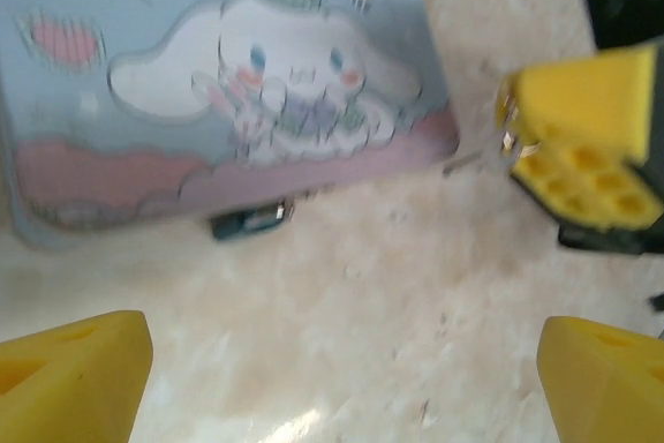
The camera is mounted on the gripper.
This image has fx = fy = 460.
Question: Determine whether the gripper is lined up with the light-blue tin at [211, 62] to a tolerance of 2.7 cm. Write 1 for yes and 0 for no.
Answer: 0

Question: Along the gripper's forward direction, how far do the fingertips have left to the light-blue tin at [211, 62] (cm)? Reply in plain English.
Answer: Along the tool axis, the light-blue tin at [211, 62] sits beyond the tool tip by 7.3 cm.

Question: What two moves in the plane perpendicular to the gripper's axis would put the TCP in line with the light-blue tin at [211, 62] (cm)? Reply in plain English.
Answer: To line the gripper up with the light-blue tin at [211, 62] in its own frame, it should move 4.2 cm to the left and 4.0 cm up.

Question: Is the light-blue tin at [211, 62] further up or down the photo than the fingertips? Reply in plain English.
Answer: The light-blue tin at [211, 62] is further up in the photo.

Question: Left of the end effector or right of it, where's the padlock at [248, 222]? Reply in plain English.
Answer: The padlock at [248, 222] lies to the gripper's left.

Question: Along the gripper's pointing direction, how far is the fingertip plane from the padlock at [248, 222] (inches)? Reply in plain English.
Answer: For the fingertips to be even with the padlock at [248, 222], the arm must advance 3.5 in.

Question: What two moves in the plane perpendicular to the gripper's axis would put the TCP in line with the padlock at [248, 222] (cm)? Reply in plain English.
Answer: Aligning the claw with the padlock at [248, 222] in the gripper's own frame takes 4.0 cm to the left and 2.9 cm down.

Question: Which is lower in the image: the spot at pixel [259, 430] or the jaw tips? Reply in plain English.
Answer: In the image, the spot at pixel [259, 430] appears lower than the jaw tips.

